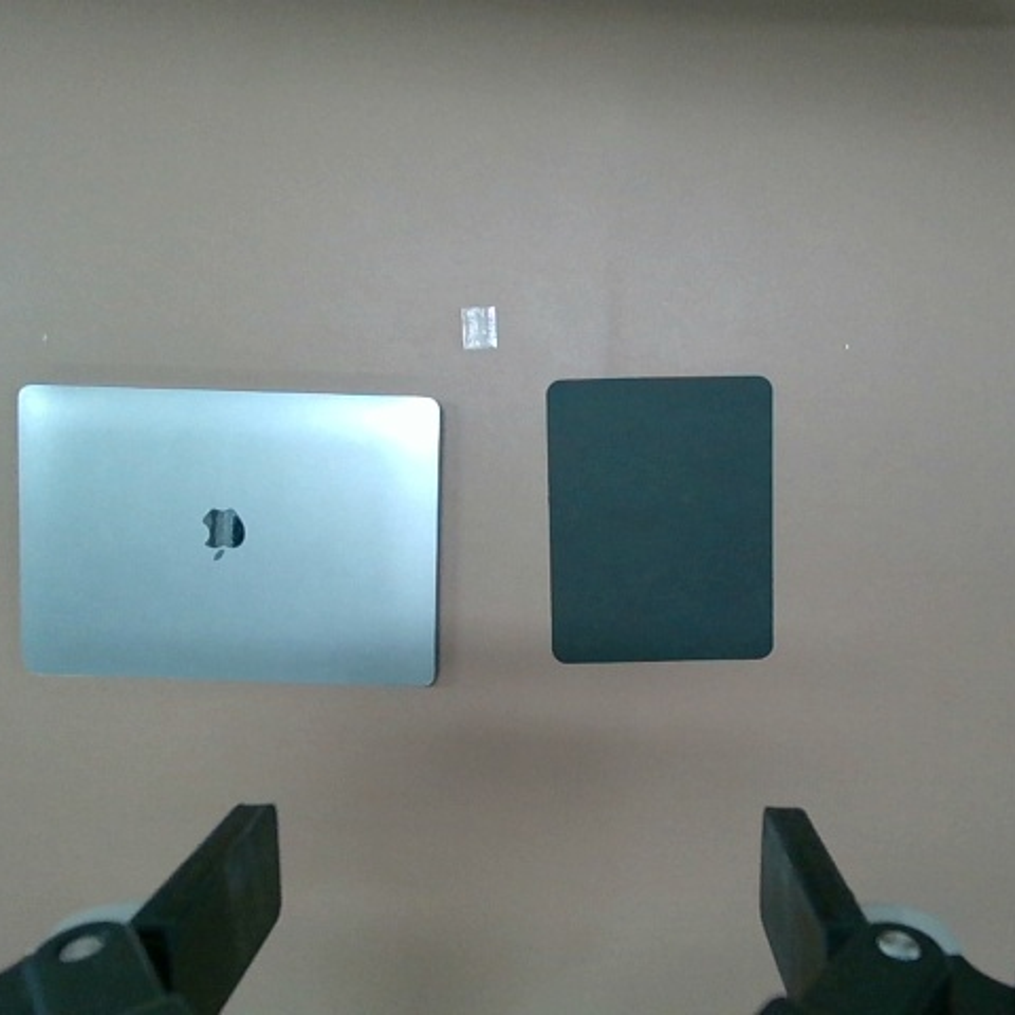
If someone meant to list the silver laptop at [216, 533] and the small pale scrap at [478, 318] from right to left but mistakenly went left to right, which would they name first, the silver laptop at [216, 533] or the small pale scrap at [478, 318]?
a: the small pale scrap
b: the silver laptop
b: the silver laptop
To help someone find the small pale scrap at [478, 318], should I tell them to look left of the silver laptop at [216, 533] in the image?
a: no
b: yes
a: no
